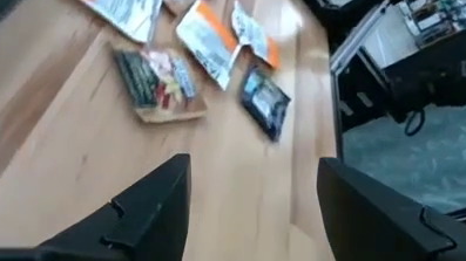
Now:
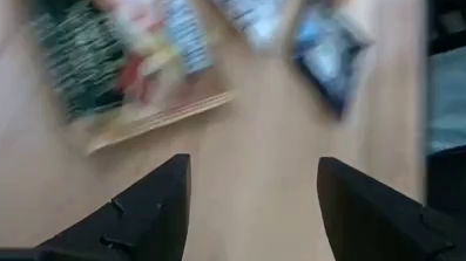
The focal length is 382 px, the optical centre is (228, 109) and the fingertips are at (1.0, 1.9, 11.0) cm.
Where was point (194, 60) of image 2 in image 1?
[187, 91]
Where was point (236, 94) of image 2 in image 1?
[209, 113]
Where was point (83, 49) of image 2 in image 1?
[139, 78]
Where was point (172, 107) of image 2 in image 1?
[178, 112]
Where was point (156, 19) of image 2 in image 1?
[168, 69]
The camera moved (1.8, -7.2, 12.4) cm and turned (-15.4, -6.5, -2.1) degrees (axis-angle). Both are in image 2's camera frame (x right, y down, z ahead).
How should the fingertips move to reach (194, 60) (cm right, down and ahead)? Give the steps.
Match in image 1: (187, 91)
Lens distortion: small
With the camera's turn undone = (187, 91) rotated by (15.4, 6.5, 2.1) degrees = (232, -16)
Disparity in y = -16 - 60 = -76 px
Pixels from centre = -16 - 109 = -125 px
Depth = (focal length * move down - pixels from centre * move ahead) / disparity = (382 * (-7.2) - (-125) * 12.4) / (-76) = (-2750.4 - (-1550)) / (-76) = -1200.4 / (-76) = 15.8 cm
Right of the camera = (x - centre x) * depth / focal length = (194 - 228) * 15.8 / 382 = -1.4 cm
Down from the camera = (y - centre y) * depth / focal length = (60 - 109) * 15.8 / 382 = -2.0 cm
Offset = (right, down, depth) - fingertips = (-1.4, -2.0, 15.8) - (1.0, 1.9, 11.0) = (-2.4, -3.9, 4.8) cm
Between the fingers? no
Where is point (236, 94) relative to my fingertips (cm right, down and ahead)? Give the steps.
Match in image 1: (209, 113)
Lens distortion: small
With the camera's turn undone = (209, 113) rotated by (15.4, 6.5, 2.1) degrees = (255, 8)
Disparity in y = 8 - 94 = -86 px
Pixels from centre = 8 - 109 = -101 px
Depth = (focal length * move down - pixels from centre * move ahead) / disparity = (382 * (-7.2) - (-101) * 12.4) / (-86) = (-2750.4 - (-1252.4)) / (-86) = -1498 / (-86) = 17.4 cm
Right of the camera = (x - centre x) * depth / focal length = (236 - 228) * 17.4 / 382 = 0.4 cm
Down from the camera = (y - centre y) * depth / focal length = (94 - 109) * 17.4 / 382 = -0.7 cm
Offset = (right, down, depth) - fingertips = (0.4, -0.7, 17.4) - (1.0, 1.9, 11.0) = (-0.6, -2.6, 6.4) cm
Between the fingers? no
